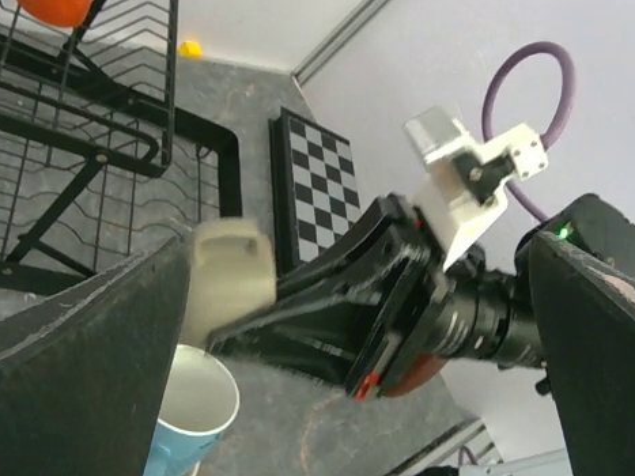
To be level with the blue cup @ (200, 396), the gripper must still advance 3.1 inches.
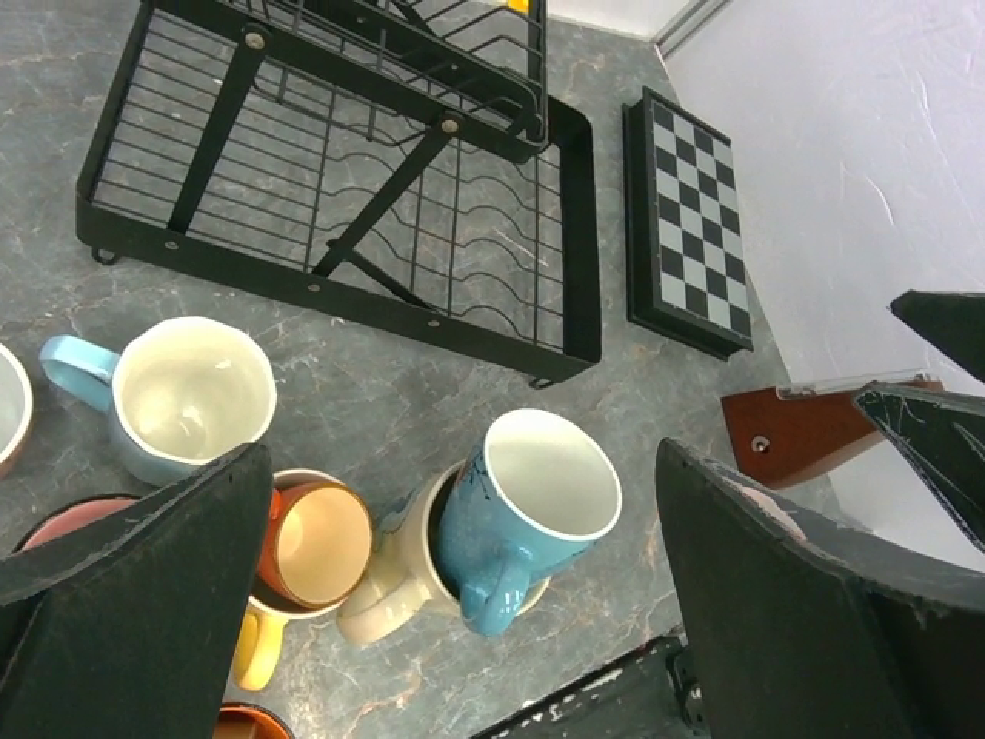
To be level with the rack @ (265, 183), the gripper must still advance 14.4 inches.
